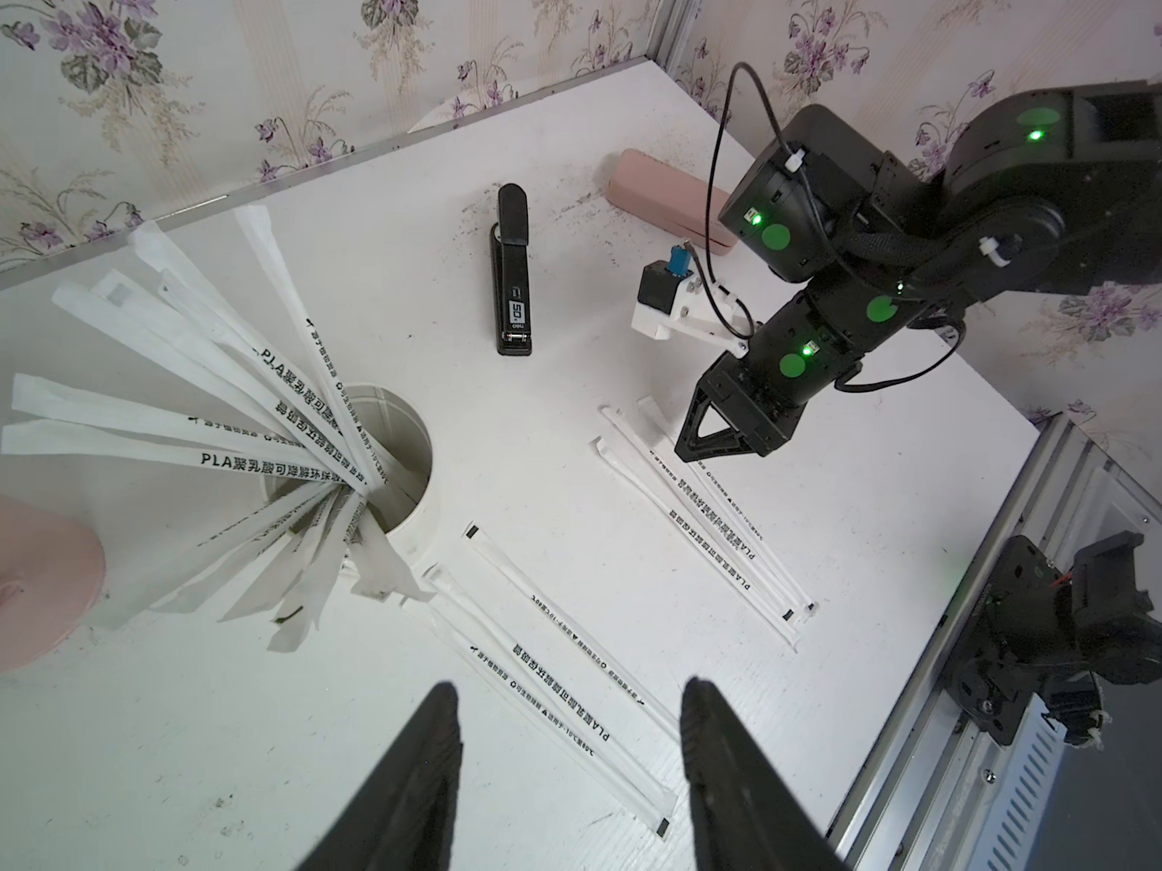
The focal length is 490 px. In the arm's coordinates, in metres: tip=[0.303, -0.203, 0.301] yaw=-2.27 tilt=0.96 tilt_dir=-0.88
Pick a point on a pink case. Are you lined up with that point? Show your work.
Pink case: pixel (9, 588)
Going straight down, the gripper lands at: (486, 698)
Error right in the picture ≈ -0.254 m
Error up in the picture ≈ 0.049 m
Picture right, in the arm's axes = (cos(yaw), sin(yaw)) = (cos(-2.27), sin(-2.27)) = (-0.644, -0.765)
Picture up, in the arm's axes = (-sin(yaw), cos(yaw)) = (0.765, -0.644)
Move = error right · picture right + error up · picture up = -0.254 · (-0.644, -0.765) + 0.049 · (0.765, -0.644) = (0.201, 0.163) m
New position = tip + move = (0.303, -0.203) + (0.201, 0.163) = (0.504, -0.040) m
Distance to move = √(0.201² + 0.163²) = 0.259 m
Lined up (within 0.02 m)? 0.259 ≥ 0.02, so no
